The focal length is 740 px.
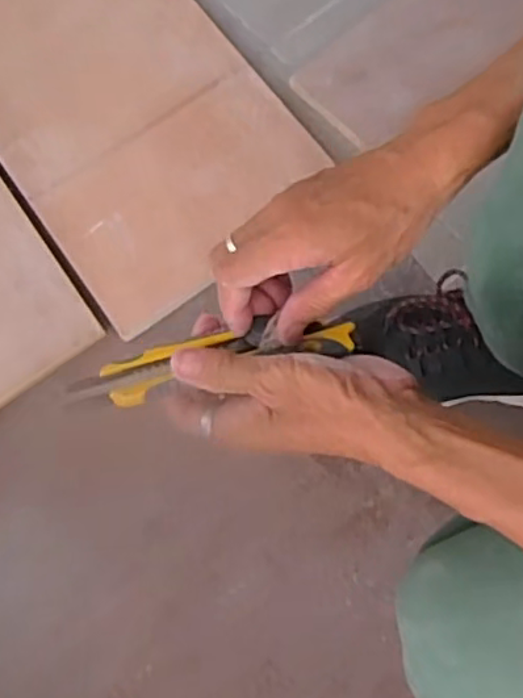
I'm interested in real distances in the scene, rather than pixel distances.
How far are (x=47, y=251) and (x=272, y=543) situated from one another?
0.313 metres

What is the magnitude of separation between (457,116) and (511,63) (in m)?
0.039

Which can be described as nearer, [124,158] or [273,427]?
[273,427]

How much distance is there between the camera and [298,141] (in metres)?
0.675

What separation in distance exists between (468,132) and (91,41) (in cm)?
48.8

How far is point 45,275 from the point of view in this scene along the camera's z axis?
0.658m

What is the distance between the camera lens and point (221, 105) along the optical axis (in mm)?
690

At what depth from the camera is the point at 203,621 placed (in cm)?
60.5

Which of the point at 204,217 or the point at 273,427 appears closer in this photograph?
the point at 273,427

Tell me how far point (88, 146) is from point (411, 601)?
1.624ft

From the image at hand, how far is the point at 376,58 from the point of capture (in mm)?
694

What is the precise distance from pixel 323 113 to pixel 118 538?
41.2 centimetres

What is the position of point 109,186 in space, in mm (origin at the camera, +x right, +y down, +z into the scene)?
(-137, -151, 672)

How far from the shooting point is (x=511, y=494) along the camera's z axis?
1.126 ft

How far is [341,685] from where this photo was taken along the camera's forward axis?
0.591 metres

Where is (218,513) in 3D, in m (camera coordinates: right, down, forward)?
(-0.032, 0.126, 0.621)

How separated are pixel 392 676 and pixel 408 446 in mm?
296

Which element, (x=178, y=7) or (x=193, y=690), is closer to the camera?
(x=193, y=690)

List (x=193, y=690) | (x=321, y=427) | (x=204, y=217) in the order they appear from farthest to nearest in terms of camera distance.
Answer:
(x=204, y=217) > (x=193, y=690) > (x=321, y=427)

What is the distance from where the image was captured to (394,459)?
0.372m

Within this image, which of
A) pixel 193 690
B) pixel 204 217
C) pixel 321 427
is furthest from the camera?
pixel 204 217

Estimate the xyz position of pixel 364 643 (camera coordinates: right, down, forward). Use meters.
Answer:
(0.080, 0.217, 0.596)

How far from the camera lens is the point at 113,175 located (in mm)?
676
